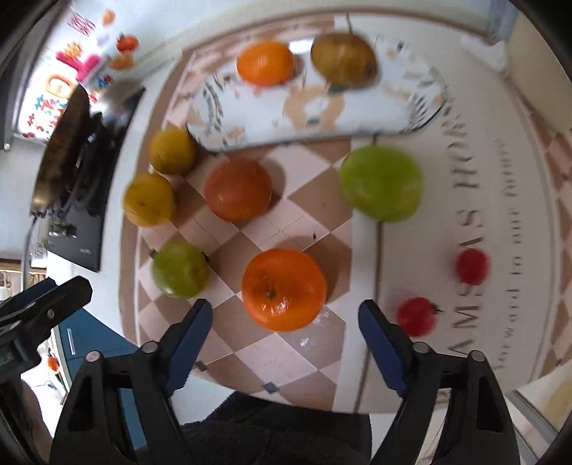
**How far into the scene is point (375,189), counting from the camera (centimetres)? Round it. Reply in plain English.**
Point (375,189) sits 13 centimetres from the camera.

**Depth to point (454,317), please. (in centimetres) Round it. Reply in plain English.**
Point (454,317) sits 14 centimetres from the camera.

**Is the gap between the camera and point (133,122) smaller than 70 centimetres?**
Yes

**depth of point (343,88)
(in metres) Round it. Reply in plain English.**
Looking through the camera, point (343,88) is about 0.18 metres away.

